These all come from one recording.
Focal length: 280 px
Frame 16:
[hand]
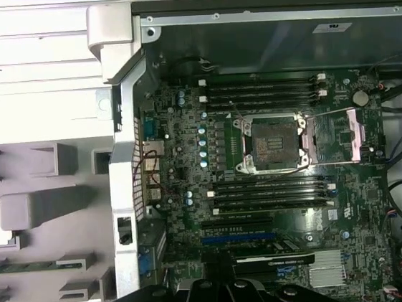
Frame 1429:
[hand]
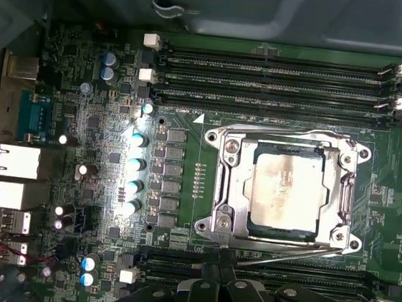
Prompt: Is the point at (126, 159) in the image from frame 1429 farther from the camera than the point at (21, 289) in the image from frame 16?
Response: no

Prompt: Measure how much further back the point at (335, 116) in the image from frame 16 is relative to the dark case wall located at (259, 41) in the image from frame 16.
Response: approximately 96 millimetres

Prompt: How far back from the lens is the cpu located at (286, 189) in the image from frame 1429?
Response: approximately 168 millimetres

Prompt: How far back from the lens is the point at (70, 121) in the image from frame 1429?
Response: approximately 180 millimetres

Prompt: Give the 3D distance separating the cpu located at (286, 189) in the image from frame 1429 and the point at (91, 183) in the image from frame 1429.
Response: approximately 121 millimetres

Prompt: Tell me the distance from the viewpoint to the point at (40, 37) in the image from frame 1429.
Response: approximately 180 millimetres

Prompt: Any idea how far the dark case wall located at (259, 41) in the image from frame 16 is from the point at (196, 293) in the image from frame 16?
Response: approximately 233 millimetres

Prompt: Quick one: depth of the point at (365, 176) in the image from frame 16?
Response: approximately 361 millimetres

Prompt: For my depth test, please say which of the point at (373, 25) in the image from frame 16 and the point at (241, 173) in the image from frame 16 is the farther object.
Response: the point at (241, 173) in the image from frame 16

